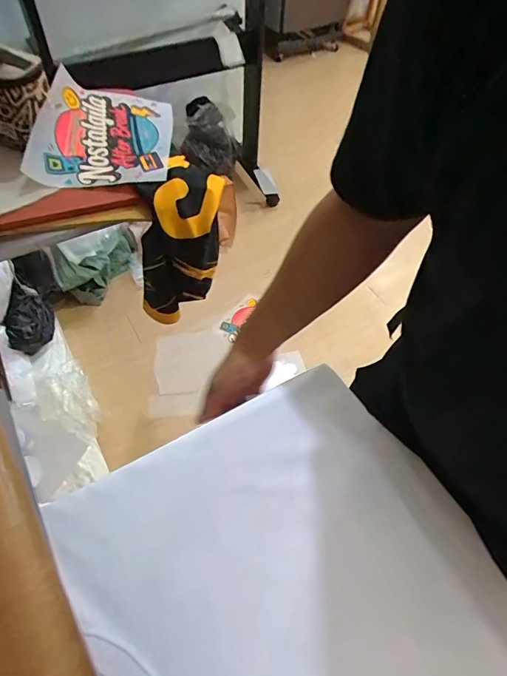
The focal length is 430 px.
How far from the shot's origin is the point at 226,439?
0.48 meters

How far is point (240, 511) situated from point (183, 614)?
0.10m

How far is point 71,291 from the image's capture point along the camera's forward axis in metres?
1.66

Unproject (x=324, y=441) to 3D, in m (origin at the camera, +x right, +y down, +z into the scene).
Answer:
(0.080, 0.117, 0.491)

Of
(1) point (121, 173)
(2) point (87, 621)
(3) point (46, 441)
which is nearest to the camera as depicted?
(2) point (87, 621)

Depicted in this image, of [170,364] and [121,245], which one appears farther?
[121,245]

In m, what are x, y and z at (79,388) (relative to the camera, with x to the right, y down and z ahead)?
(-0.537, 0.156, 1.336)

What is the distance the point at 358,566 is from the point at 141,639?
0.710ft

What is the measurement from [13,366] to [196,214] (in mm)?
868

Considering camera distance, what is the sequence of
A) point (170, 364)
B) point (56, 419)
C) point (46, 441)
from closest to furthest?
point (46, 441) → point (56, 419) → point (170, 364)

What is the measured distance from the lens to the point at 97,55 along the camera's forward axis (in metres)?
1.60

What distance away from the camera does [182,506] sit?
446mm

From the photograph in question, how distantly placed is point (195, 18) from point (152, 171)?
4.101 ft

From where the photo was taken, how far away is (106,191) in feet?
2.42

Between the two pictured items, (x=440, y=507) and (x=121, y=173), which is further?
(x=121, y=173)

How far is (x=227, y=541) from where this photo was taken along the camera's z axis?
0.44 m

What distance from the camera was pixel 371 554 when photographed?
44.8 centimetres

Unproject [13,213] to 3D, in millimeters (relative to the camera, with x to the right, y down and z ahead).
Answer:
(-382, -198, 690)

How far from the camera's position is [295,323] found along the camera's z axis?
1.822 ft

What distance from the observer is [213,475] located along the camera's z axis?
1.518ft

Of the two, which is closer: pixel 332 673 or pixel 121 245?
pixel 332 673

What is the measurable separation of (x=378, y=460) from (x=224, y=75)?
1798 mm

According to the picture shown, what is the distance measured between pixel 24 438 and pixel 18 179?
470mm
